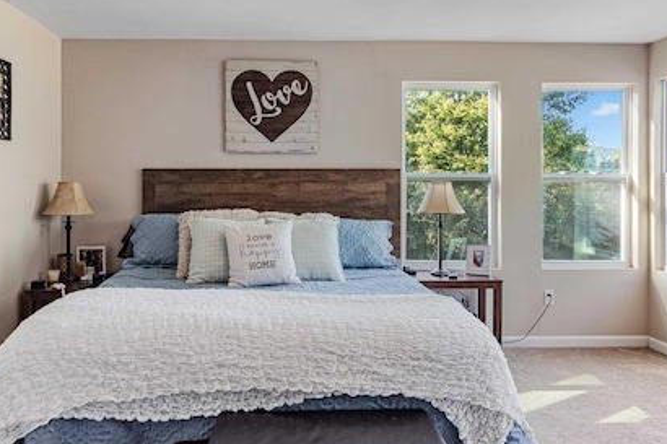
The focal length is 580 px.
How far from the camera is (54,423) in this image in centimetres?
188

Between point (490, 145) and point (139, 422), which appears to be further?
point (490, 145)

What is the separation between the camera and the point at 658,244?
421cm

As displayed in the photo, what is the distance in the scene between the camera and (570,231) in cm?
439

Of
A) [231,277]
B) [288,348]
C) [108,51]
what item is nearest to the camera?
[288,348]

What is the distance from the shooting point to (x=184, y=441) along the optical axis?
1969 millimetres

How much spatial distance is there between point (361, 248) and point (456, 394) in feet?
5.90

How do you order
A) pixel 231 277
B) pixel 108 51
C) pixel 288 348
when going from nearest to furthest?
pixel 288 348, pixel 231 277, pixel 108 51

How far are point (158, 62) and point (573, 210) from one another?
3.27 m

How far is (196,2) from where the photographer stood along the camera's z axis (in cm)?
336

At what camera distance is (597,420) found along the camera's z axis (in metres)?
2.89

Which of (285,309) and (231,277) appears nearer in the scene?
(285,309)

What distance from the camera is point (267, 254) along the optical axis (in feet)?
10.0

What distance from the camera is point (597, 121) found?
439cm

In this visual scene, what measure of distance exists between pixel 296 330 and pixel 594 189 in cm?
329

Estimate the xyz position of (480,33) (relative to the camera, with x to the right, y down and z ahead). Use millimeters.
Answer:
(1024, -1308, 3996)

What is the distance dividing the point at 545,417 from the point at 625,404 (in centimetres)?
54

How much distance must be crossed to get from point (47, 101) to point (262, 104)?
1430 mm

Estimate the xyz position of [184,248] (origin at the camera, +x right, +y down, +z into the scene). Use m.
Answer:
(-0.88, 0.15, 3.42)

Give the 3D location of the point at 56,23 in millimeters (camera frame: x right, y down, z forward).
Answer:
(-1785, -1278, 3785)

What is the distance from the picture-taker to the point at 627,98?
438cm

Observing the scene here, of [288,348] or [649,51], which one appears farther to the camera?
[649,51]

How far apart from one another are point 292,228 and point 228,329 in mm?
1418
